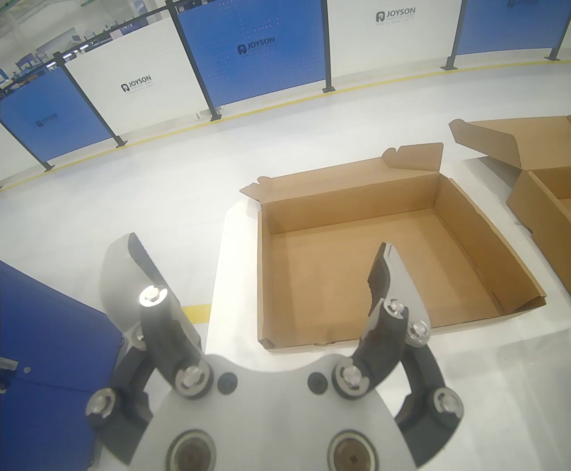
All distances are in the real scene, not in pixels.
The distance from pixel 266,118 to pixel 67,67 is 8.2 ft.
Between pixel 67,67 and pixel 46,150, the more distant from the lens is pixel 46,150.
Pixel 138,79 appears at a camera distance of 8.1 ft.
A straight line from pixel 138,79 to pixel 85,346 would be 9.9 ft long.
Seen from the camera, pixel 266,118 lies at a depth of 8.4 ft.
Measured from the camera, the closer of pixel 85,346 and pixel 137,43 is pixel 85,346.
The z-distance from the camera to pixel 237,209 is 1.6 ft.
